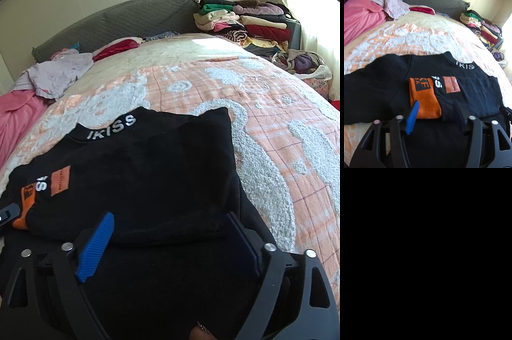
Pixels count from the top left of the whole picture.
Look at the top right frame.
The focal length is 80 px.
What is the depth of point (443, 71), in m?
0.222
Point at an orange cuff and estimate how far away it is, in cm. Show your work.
Position in the image: (425, 98)
Edges: (409, 99), (436, 97)
Size in the image = √((436 − 409)² + (99 − 97)²) = 27 px
True size ≈ 5.1 cm
Distance from the camera = focal length × true size ÷ size in the image = 80 × 5.1 ÷ 27 = 15.1 cm
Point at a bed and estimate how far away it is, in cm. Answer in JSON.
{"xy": [412, 38], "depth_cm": 29.9}
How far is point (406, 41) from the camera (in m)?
0.273
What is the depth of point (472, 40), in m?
0.616
